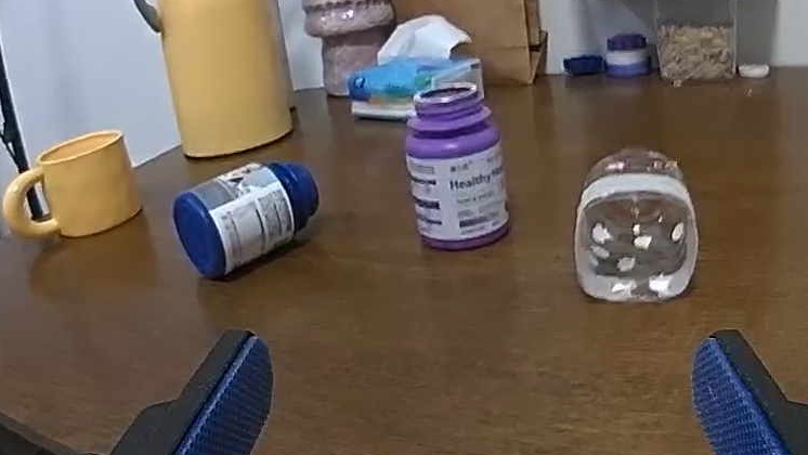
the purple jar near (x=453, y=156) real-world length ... 4.1 in
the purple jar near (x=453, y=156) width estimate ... 2.4 in
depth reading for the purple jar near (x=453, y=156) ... 16.1 in
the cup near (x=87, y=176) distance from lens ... 20.6 in
